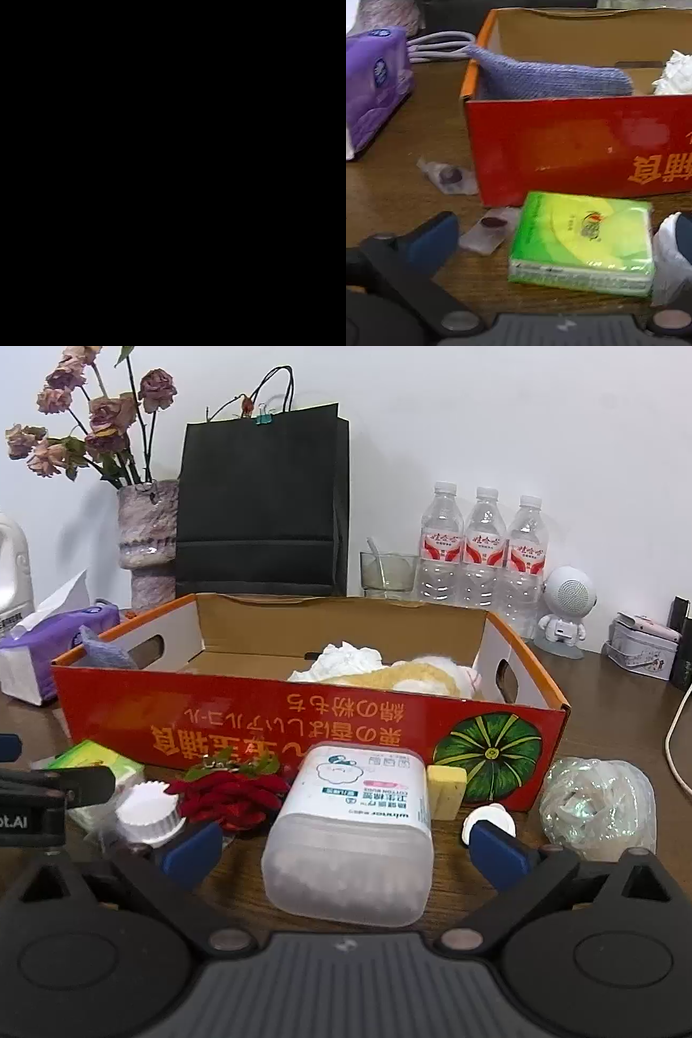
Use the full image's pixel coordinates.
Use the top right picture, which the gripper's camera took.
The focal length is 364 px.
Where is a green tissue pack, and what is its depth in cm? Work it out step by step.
Position in the image: (582, 243)
Edges: (513, 236), (652, 250)
Size in the image = sqrt((652 - 513)^2 + (250 - 236)^2) = 140 px
Real size ≈ 6.5 cm
Distance = focal length * real size / size in the image = 364 * 6.5 / 140 = 16.9 cm
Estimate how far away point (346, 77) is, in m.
0.23
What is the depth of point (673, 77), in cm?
32.2
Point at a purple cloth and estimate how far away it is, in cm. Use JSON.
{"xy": [550, 80], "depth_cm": 18.1}
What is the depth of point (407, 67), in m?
0.34
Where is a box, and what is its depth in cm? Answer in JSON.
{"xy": [618, 141], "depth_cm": 18.9}
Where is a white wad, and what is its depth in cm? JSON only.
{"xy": [688, 75], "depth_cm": 31.9}
